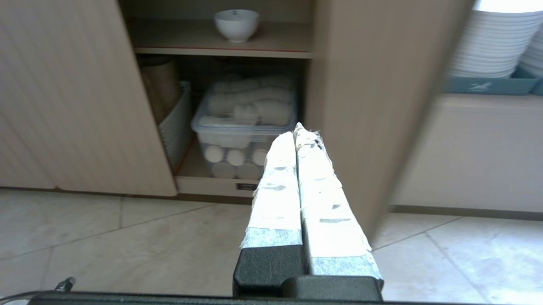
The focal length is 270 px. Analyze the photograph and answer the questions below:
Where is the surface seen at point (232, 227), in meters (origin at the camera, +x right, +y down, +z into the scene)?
(-0.131, 0.238, 0.885)

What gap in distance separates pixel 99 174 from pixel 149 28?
49.0 cm

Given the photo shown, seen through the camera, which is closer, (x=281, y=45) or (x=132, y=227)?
(x=281, y=45)

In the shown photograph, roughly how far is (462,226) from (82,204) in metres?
1.287

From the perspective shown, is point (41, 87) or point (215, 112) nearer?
point (41, 87)

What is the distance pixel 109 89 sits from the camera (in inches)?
26.27

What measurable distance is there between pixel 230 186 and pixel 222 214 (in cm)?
10.6

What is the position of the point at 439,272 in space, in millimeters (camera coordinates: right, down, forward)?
(477, 339, 774)

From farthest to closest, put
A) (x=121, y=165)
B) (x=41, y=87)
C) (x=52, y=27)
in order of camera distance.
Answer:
(x=121, y=165) > (x=41, y=87) > (x=52, y=27)

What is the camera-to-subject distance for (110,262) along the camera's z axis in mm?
793

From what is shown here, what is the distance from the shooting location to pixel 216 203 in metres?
0.962

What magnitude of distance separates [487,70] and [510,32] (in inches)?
3.46

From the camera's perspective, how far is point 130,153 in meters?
0.804

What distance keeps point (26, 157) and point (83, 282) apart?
432 mm

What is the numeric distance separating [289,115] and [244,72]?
0.364m

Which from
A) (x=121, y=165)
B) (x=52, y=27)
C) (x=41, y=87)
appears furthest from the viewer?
(x=121, y=165)

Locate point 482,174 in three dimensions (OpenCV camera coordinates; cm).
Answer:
(61.8, 5.9, 79.2)

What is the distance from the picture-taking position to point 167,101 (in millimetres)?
930

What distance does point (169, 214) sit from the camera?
924 mm

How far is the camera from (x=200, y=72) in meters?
1.117

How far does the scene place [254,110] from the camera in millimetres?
879

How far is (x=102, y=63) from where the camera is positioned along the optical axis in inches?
24.54
